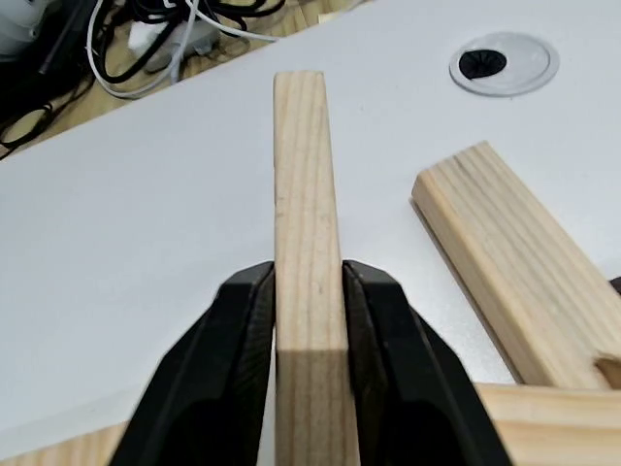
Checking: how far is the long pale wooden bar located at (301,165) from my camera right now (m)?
0.106 m
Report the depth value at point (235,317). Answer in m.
0.067 m
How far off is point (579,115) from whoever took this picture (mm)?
153 mm
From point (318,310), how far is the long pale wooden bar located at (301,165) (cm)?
5.3 cm
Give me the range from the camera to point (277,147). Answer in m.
0.112 m
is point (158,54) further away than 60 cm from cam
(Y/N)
N
